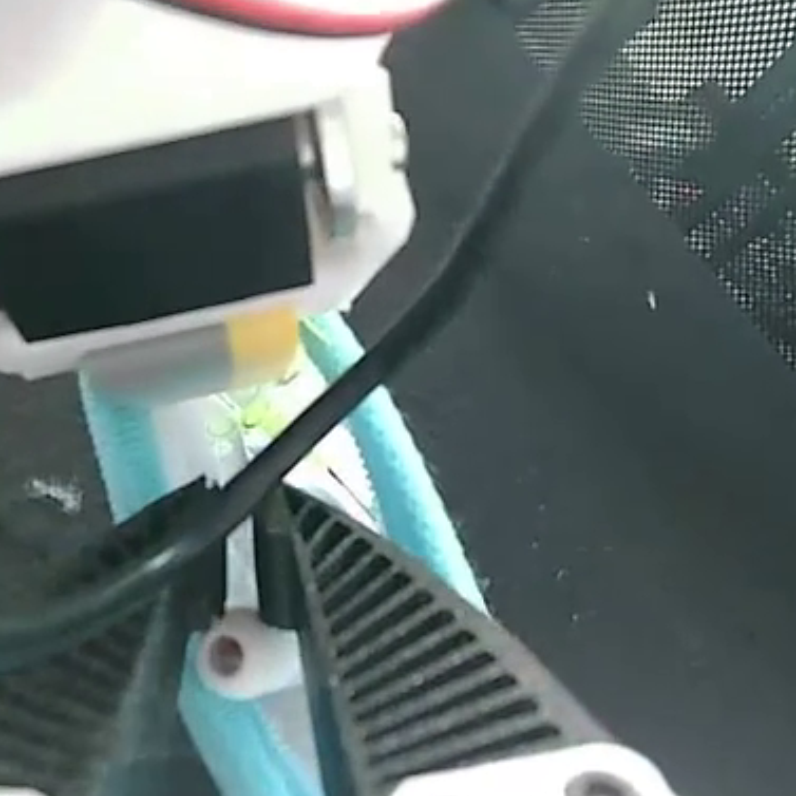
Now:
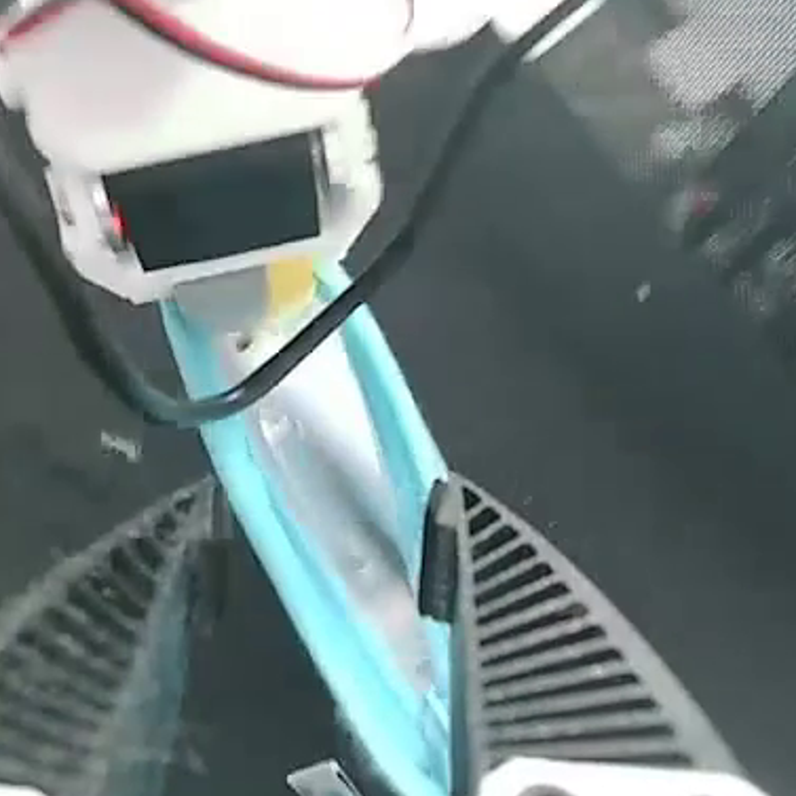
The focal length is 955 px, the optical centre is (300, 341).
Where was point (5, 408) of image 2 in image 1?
out of view
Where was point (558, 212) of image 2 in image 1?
[528, 211]
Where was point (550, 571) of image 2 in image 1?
on the gripper
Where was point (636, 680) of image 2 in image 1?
on the gripper
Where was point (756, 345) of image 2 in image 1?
[736, 351]
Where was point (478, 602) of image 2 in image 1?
on the gripper
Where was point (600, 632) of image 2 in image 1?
on the gripper
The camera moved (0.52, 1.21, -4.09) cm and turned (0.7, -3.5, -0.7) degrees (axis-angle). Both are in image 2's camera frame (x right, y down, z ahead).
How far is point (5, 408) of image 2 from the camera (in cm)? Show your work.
Match in image 1: out of view, so can't triangulate
Depth by eye ≈ 32.8 cm
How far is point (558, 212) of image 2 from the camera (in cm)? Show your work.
Match in image 1: (528, 211)
Lens distortion: small
Without the rotation = (528, 211) rotated by (-0.7, 3.5, 0.7) degrees = (592, 224)
Shift in x = 592 - 558 = 34 px
Pixels from centre = 592 - 300 = 292 px
Depth = (focal length · move right - pixels from centre · move ahead) / shift = (955 · 0.52 - 292 · (-4.09)) / 34 = (496.6 - (-1194.28)) / 34 = 1690.88 / 34 = 49.7 cm
